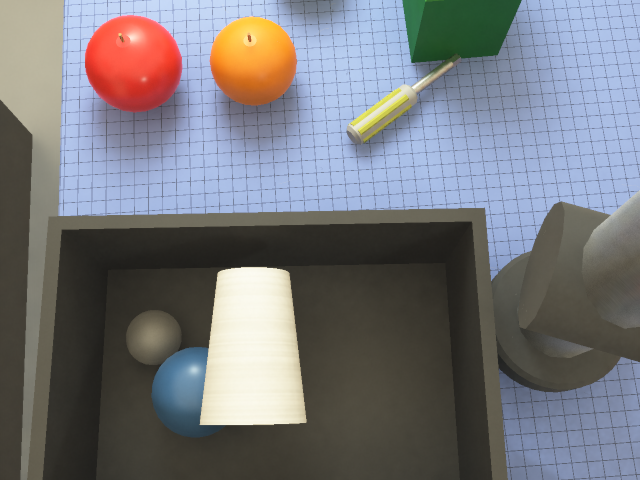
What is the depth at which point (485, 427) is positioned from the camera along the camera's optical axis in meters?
0.49

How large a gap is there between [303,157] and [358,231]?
14.6cm

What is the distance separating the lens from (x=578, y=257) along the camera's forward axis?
17.39 inches

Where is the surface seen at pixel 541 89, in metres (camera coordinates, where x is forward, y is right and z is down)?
(0.677, 0.198, -0.135)

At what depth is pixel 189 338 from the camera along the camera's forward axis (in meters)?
0.61

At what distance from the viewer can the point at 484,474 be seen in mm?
494

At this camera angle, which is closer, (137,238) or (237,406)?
(237,406)

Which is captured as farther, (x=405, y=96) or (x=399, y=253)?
(x=405, y=96)

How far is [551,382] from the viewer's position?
572 mm

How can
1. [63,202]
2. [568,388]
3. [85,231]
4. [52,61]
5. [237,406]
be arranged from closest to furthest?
[237,406] → [85,231] → [568,388] → [63,202] → [52,61]

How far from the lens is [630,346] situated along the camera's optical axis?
45.2 centimetres

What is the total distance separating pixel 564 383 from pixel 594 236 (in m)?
0.18

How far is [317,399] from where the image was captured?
1.968 feet

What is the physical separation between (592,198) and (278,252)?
10.89 inches

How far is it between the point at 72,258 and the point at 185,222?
0.296 ft

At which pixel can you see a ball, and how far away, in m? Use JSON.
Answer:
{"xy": [153, 337], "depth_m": 0.572}

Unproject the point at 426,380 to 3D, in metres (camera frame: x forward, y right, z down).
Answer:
(0.604, 0.085, 0.112)

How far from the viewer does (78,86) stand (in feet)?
2.23
